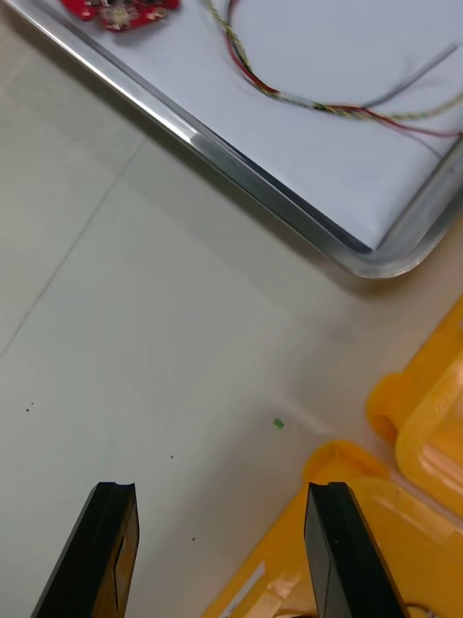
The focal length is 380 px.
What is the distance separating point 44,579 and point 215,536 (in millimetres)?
136

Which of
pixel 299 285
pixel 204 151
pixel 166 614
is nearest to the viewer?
pixel 204 151

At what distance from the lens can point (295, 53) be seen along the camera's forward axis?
0.250 meters

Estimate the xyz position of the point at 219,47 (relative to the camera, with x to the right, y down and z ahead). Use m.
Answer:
(-0.003, -0.172, 0.249)

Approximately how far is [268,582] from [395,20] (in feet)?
1.186

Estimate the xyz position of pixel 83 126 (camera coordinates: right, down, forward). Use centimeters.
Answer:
(-9.3, -12.2, 25.2)

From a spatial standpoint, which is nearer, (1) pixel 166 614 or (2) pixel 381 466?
(2) pixel 381 466

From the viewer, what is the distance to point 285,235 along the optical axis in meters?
0.261

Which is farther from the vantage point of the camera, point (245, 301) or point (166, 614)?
point (166, 614)

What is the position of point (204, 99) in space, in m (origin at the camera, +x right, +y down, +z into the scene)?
(-0.012, -0.139, 0.252)

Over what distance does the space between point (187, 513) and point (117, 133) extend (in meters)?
0.272

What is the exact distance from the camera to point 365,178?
0.259m

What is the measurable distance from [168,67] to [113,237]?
11.8cm

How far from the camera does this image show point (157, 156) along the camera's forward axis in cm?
25.5

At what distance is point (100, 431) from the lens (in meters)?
0.273

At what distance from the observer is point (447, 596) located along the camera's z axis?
288 mm

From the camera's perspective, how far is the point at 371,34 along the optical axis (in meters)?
0.249

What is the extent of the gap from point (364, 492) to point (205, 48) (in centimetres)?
29.2

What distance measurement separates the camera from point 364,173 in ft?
0.848

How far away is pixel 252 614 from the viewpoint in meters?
0.218

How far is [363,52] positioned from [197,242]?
0.168 metres

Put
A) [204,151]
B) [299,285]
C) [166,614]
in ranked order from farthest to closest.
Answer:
[166,614]
[299,285]
[204,151]

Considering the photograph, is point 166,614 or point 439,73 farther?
point 166,614
